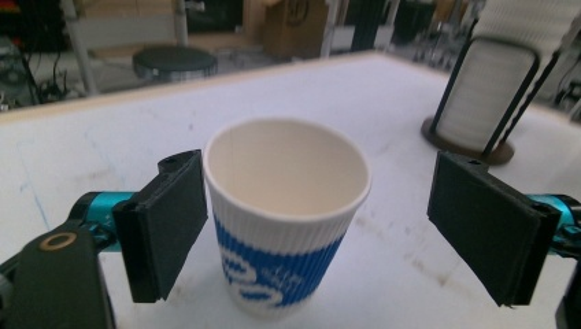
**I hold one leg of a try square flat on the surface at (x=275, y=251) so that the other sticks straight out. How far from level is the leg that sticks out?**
Approx. 5 degrees

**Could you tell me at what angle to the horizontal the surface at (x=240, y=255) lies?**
Approx. 85 degrees

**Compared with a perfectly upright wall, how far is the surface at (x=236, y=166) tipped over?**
Approx. 10 degrees

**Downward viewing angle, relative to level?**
Approx. 35 degrees

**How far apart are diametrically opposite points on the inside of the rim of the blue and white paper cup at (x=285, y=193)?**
Approx. 0.072 m

